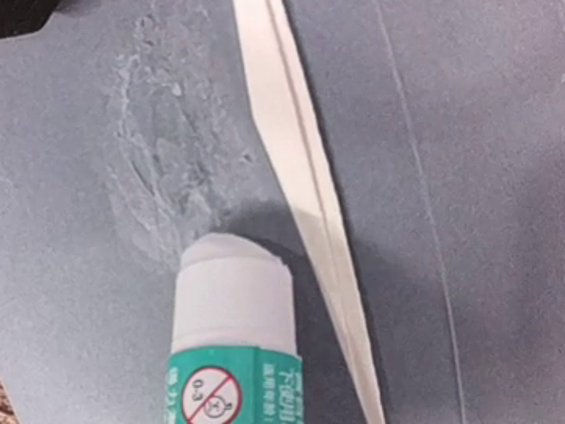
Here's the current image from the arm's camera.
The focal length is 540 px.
Query: Using top-left origin pixel coordinates, which of the grey envelope or the white cap at 235,288 has the minimum vertical coordinate?
(A) the white cap
(B) the grey envelope
Result: (B) the grey envelope
Query: If every pixel's y were replaced by height minus y, which side would the grey envelope land on, right or left?
(A) right
(B) left
Result: (A) right
Query: After a horizontal flip of the picture, which one should I tell a viewer is the rightmost, the grey envelope or the white cap at 235,288?
(A) the grey envelope
(B) the white cap
Result: (B) the white cap
Query: Which is nearer to bumping into the bottom border of the picture: the white cap at 235,288 or the grey envelope?
(A) the white cap
(B) the grey envelope
Result: (A) the white cap
